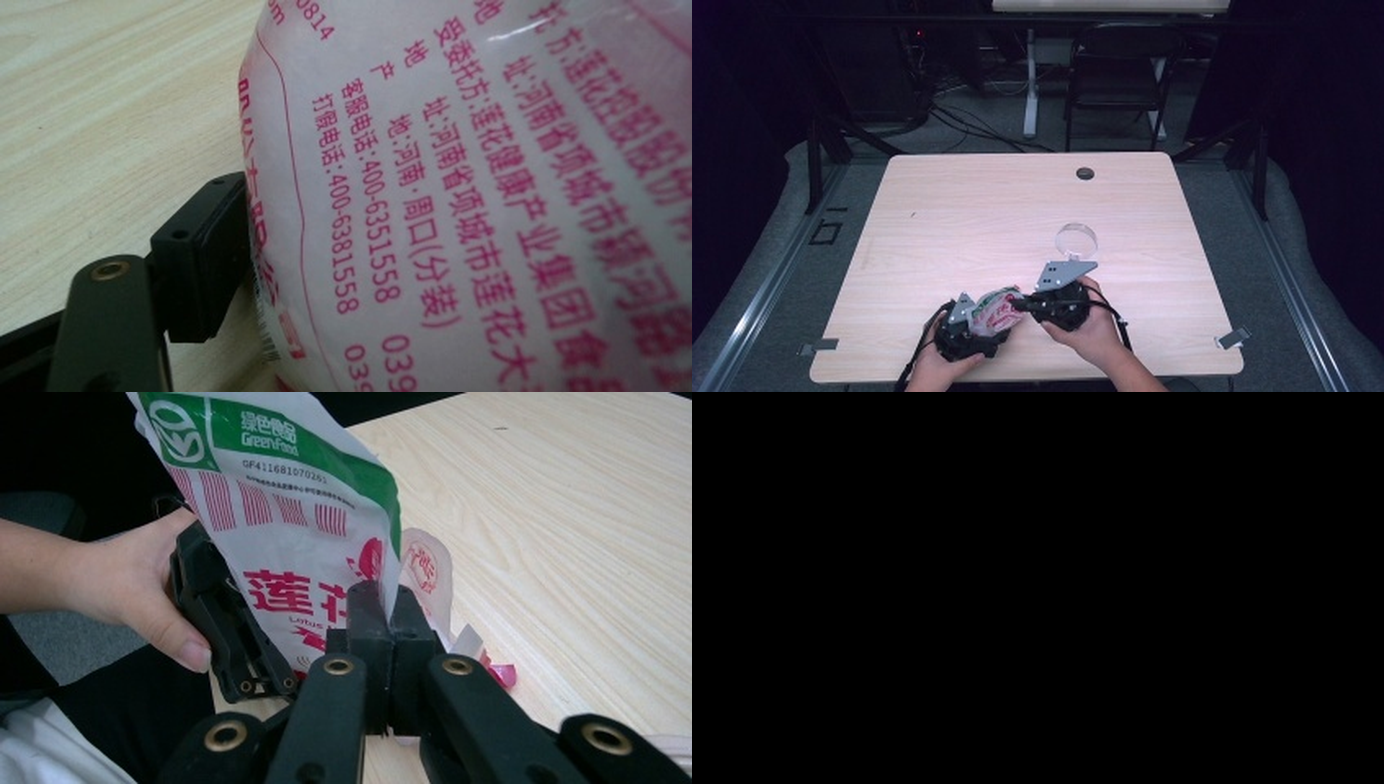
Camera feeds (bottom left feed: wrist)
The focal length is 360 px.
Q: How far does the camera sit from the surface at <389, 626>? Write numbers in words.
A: Nine centimetres.
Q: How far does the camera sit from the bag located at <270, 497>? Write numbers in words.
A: Nine centimetres.
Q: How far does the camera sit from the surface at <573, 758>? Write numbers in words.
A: Five centimetres.
